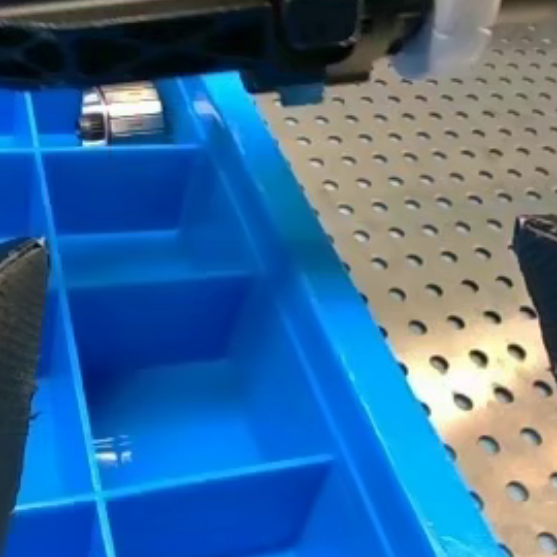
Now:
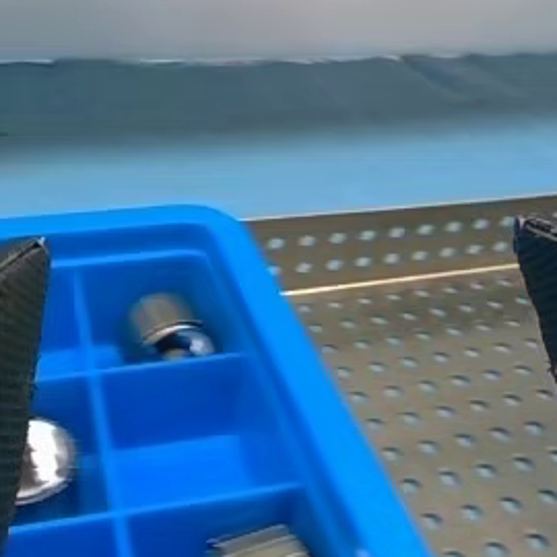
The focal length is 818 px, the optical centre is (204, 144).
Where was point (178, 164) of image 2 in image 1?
out of view
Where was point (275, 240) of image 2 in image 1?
out of view
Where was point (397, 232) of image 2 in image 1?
out of view
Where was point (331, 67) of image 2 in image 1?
out of view
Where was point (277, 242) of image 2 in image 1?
out of view
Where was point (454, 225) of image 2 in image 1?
out of view
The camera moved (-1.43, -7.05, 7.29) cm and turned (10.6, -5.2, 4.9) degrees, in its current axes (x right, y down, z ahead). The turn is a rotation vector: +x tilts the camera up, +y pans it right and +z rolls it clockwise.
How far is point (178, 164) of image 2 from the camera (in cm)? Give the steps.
In image 1: out of view, so can't triangulate
Estimated depth ≈ 50.1 cm
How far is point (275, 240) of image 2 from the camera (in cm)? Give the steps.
In image 1: out of view, so can't triangulate
Estimated depth ≈ 37.3 cm
